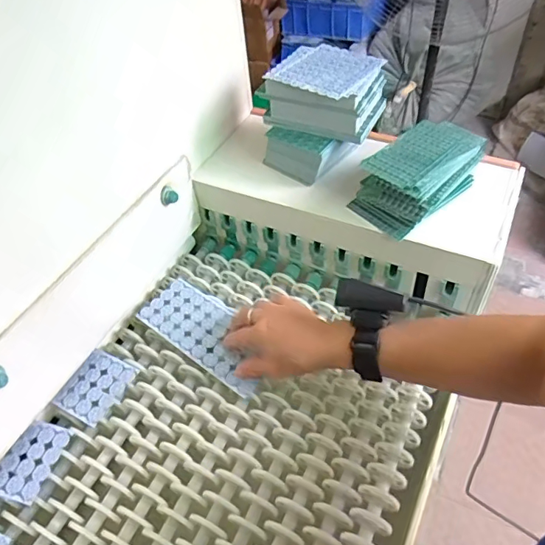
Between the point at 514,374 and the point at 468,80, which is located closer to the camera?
the point at 514,374

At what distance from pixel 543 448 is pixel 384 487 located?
1.613 feet

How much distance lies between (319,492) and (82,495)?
0.245m

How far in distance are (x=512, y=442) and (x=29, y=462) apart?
0.762 meters

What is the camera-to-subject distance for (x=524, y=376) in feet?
1.378

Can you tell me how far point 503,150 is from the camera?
243.2 cm

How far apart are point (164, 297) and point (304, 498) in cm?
31.2

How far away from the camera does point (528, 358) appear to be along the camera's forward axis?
413 millimetres

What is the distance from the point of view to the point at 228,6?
66.8 centimetres

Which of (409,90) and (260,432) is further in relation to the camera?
(409,90)

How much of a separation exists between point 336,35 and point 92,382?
7.975ft

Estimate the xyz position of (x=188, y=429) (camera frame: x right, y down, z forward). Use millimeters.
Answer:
(-93, 173, 552)

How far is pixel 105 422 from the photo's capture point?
569 mm

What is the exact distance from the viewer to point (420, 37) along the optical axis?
90.69 inches

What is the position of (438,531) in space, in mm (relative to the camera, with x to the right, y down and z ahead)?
(447, 696, 1337)

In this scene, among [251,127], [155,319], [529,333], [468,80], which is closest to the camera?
[529,333]

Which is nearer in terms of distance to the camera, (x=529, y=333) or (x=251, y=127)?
(x=529, y=333)

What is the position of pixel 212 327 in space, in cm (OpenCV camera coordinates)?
(-7.8, 7.0, 63.8)

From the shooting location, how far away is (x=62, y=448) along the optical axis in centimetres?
54.8

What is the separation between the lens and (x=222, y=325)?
25.23 inches

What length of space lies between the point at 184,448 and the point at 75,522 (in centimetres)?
12.5

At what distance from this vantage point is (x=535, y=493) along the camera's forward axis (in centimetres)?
84.7

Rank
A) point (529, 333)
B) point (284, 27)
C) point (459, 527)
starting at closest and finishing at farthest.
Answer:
point (529, 333) < point (459, 527) < point (284, 27)
